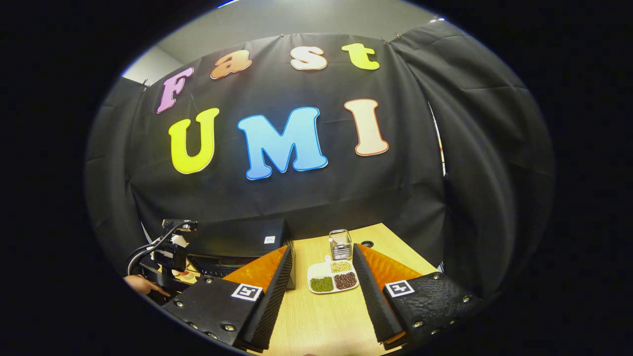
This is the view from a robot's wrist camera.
**Question:** Camera-wise, point [336, 94] or point [227, 248], which is closer?
**Answer:** point [227, 248]

**Question:** Need to know if point [327, 300] is further from the camera than point [368, 76]. Answer yes or no.
**Answer:** No.

**Question:** Distance from point [327, 300] to point [188, 170] in cm? Just the number.
**Answer:** 80.3

